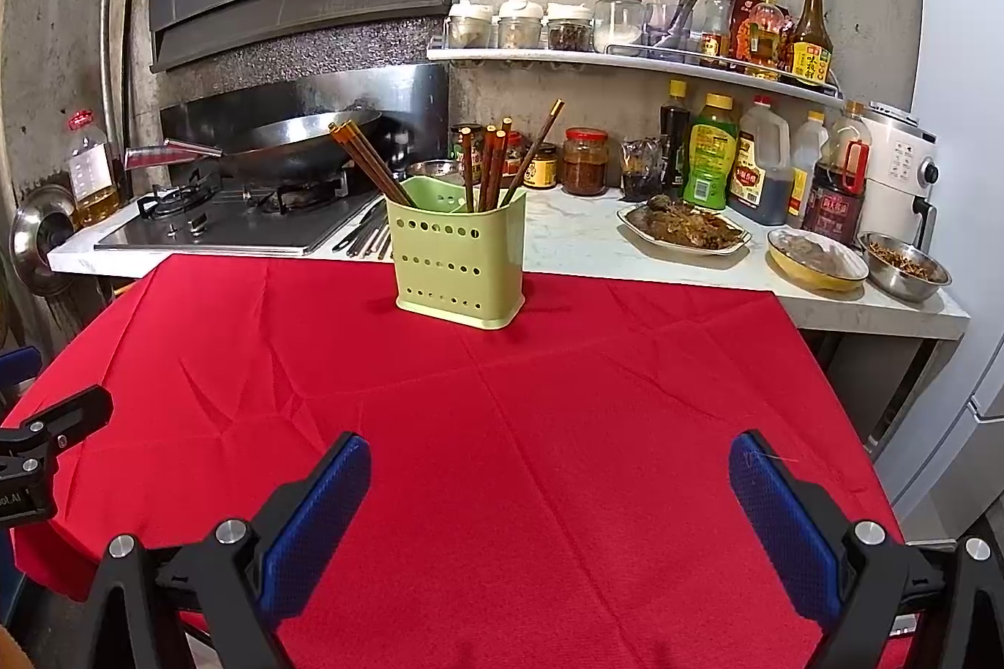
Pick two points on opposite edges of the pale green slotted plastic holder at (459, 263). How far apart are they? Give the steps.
Real size ≈ 15.9 cm
Edge pixels: (453, 321), (456, 184)
Apparent size = sqrt((456 - 453)^2 + (321 - 184)^2) = 137 px
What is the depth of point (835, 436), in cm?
35.6
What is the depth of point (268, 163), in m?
0.626
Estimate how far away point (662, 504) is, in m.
0.306
